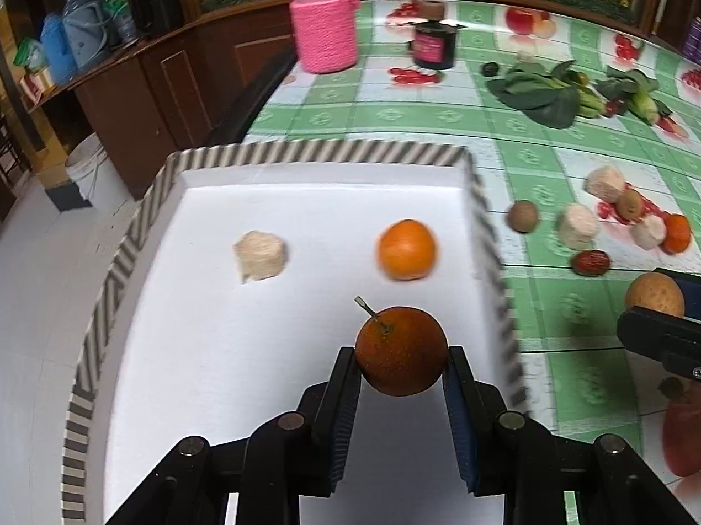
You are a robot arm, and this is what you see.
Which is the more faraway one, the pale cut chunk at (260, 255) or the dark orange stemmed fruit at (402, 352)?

the pale cut chunk

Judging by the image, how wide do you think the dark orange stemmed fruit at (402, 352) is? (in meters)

around 0.030 m

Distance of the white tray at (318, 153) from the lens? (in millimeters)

around 223 mm

